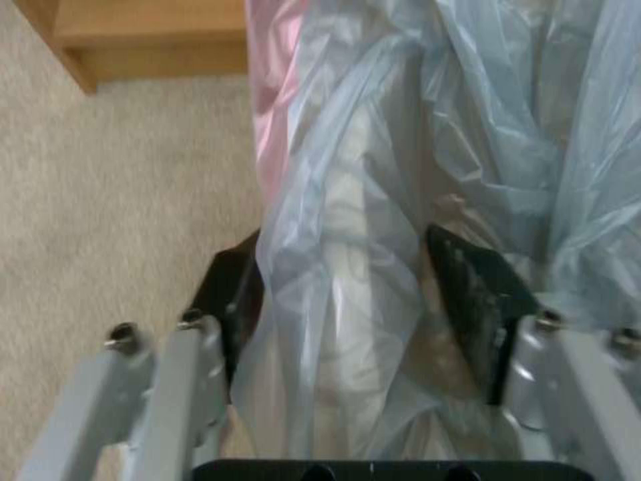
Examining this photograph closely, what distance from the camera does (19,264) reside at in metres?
0.347

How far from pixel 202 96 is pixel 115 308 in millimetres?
210

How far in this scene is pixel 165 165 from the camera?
0.382 meters

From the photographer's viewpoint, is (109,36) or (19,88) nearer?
(109,36)

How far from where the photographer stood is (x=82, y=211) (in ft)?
1.203

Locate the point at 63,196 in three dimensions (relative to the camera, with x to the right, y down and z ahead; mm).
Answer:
(-295, -38, 369)

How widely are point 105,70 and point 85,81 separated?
2.4 centimetres

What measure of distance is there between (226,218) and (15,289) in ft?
0.736

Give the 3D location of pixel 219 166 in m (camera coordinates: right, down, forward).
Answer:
(-0.120, -0.065, 0.385)

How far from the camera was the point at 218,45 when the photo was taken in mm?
367

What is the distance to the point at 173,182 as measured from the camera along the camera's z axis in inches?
14.88

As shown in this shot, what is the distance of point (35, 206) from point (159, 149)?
14.1 cm

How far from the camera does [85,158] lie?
0.382 meters

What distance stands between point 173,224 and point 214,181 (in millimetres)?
58

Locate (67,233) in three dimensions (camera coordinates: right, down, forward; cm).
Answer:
(-28.2, -0.6, 36.0)

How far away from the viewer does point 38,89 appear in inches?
15.96

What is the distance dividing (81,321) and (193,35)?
0.256m

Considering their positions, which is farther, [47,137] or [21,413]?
[47,137]

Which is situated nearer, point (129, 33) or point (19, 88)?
point (129, 33)

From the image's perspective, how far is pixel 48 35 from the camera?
343 mm

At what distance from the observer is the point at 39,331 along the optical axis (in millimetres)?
333
